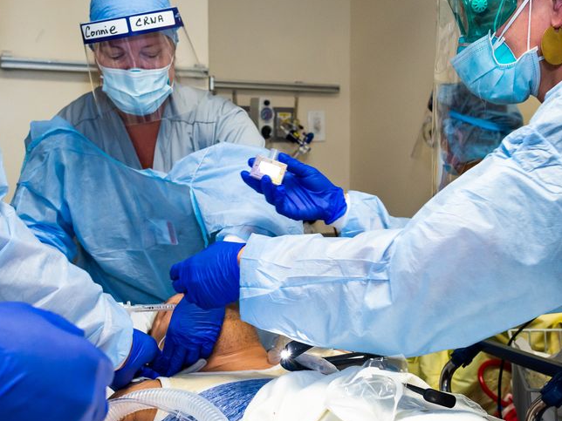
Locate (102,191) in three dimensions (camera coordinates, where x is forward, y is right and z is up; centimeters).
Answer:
(194, -53, 6)

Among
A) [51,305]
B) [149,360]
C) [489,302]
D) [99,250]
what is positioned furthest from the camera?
[99,250]

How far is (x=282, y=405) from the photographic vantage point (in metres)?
1.07

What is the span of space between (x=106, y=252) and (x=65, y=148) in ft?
1.07

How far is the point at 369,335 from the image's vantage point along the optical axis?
1.08 m

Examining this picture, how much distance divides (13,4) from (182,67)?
2.43 feet

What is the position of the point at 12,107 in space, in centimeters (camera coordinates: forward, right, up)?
(243, -100, 38)

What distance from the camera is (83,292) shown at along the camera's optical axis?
4.10 ft

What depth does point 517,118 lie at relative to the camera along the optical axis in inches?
66.0

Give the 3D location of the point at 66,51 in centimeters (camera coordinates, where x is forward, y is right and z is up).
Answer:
(245, -80, 59)

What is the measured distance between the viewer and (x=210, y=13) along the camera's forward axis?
10.6ft

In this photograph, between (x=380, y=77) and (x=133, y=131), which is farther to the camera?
(x=380, y=77)

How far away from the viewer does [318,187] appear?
66.7 inches

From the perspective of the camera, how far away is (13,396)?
0.60 metres

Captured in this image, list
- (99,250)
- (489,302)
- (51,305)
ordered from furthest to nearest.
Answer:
(99,250), (51,305), (489,302)

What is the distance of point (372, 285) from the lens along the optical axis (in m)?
1.07

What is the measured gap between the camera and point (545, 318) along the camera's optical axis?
1899 millimetres

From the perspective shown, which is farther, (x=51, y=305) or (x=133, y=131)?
(x=133, y=131)

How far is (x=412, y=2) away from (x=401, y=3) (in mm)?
99

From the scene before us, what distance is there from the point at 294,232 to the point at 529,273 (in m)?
1.03

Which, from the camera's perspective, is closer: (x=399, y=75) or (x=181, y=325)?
(x=181, y=325)

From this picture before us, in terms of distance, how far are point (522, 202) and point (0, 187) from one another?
0.83 metres

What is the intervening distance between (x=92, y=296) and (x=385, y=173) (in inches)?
88.2
